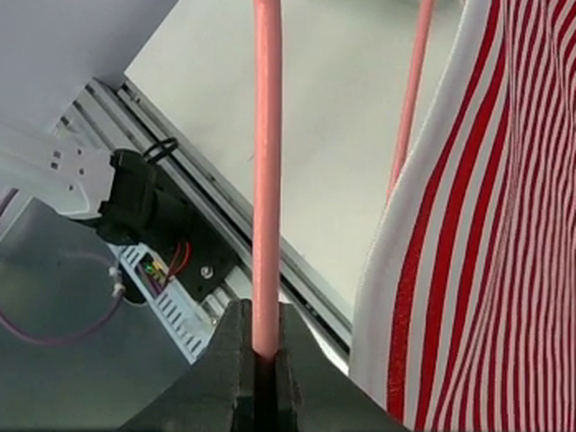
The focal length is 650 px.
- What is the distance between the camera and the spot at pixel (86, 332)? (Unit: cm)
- Close to 77.8 centimeters.
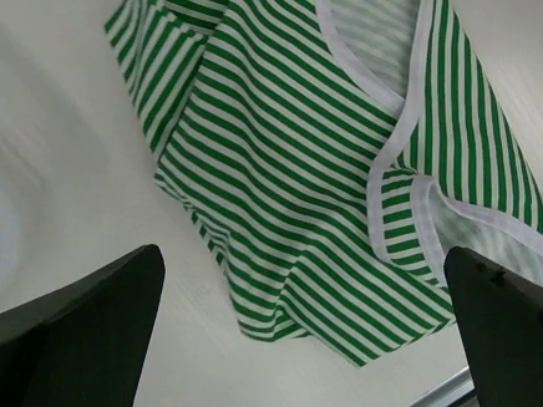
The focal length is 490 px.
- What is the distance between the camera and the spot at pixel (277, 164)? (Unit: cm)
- Close to 32.5 centimeters.
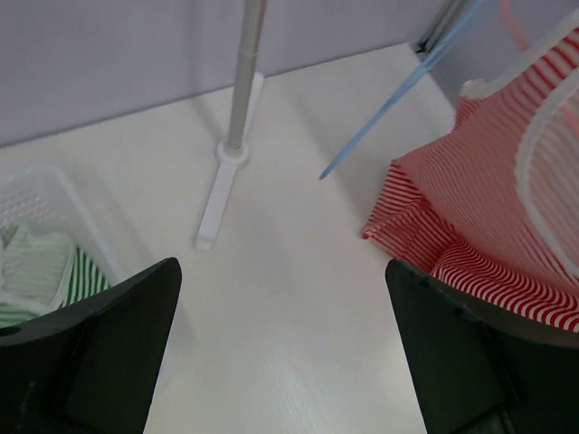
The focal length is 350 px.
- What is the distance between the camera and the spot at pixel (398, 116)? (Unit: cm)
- Close to 74.2 centimeters.
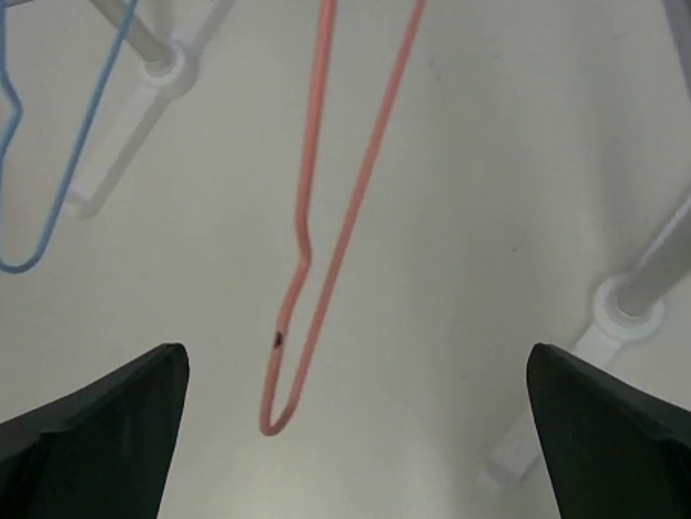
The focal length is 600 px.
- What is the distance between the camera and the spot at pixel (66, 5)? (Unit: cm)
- Close to 73.1 centimeters.
